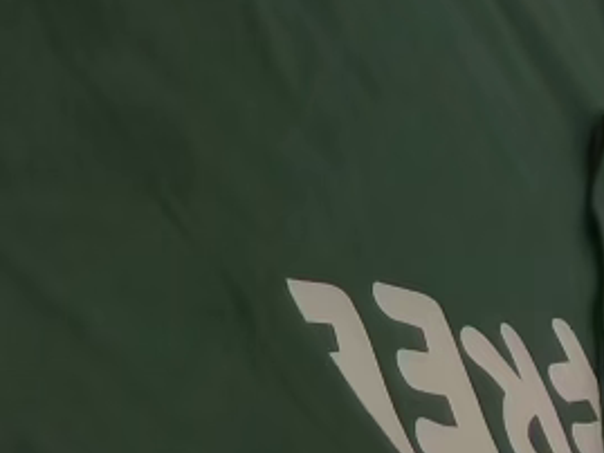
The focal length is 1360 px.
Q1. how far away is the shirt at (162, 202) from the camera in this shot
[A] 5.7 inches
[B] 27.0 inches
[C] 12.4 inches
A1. C

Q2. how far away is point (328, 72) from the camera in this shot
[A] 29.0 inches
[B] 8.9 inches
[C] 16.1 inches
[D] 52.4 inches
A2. C

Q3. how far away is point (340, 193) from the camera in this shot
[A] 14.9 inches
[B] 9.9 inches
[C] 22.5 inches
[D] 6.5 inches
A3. A

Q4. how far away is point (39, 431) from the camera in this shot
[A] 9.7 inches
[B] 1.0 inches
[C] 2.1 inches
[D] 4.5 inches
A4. A

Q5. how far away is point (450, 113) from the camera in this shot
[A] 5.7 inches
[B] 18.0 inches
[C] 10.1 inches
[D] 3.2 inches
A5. B

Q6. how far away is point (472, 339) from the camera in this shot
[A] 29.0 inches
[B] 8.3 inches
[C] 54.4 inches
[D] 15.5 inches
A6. D

